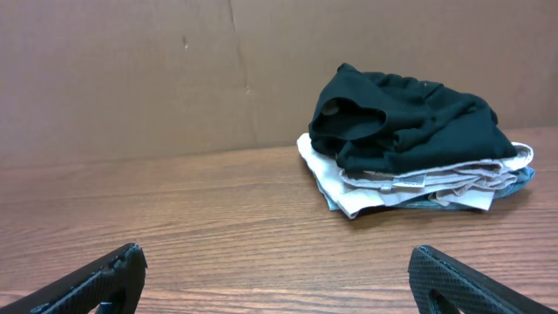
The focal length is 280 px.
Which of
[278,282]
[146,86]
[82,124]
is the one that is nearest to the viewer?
[278,282]

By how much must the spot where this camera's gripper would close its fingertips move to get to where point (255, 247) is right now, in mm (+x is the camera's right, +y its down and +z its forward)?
(-27, 83, 269)

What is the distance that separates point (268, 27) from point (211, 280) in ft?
1.447

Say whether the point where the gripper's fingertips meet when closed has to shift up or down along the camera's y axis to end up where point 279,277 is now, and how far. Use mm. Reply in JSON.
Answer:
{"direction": "down", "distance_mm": 102}

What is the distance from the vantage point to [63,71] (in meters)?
0.586

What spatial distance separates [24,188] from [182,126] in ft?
1.205

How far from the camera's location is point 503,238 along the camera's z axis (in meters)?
0.322

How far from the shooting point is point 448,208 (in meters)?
0.377

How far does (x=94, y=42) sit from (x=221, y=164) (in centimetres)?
34.6

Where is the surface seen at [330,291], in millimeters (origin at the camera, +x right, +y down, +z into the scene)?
(56, 140, 291)

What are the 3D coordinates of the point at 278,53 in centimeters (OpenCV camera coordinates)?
(0.4, -20.0, 55.4)

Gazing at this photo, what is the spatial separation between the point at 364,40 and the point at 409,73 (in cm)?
11.5

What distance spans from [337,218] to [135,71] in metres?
0.493

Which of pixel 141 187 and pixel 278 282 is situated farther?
pixel 141 187

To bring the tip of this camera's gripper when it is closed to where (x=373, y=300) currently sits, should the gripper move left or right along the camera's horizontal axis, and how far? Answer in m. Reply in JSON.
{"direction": "right", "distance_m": 0.095}

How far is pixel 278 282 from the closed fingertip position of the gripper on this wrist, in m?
0.238

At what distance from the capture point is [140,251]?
9.3cm

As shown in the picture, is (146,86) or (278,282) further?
(146,86)

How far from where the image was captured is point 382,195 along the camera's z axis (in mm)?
373

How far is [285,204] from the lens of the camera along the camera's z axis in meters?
0.438

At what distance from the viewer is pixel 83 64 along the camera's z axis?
57.8cm

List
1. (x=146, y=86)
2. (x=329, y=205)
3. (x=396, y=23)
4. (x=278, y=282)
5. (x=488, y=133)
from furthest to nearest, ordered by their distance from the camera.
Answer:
(x=146, y=86) → (x=396, y=23) → (x=329, y=205) → (x=488, y=133) → (x=278, y=282)

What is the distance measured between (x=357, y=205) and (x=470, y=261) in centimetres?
13.2

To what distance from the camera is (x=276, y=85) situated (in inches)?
23.04

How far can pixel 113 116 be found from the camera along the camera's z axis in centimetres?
63.2

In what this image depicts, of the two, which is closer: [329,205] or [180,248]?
[180,248]

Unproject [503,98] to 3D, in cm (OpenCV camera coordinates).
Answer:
(46.8, -11.9, 57.7)
